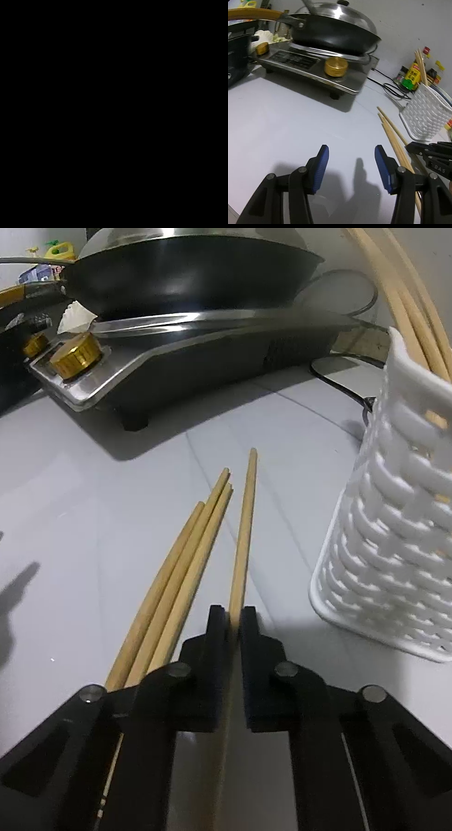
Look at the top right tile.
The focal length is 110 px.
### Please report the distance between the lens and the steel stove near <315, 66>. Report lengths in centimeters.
Maybe 20.6 cm.

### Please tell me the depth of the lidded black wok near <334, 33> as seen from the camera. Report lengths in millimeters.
Roughly 210 mm from the viewpoint.

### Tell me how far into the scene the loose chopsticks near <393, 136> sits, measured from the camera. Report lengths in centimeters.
It's roughly 21.2 cm from the lens.

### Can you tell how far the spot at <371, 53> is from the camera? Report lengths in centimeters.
Its depth is about 53.2 cm.

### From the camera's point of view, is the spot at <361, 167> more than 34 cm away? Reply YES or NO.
NO

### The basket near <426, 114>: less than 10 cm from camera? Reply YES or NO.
NO

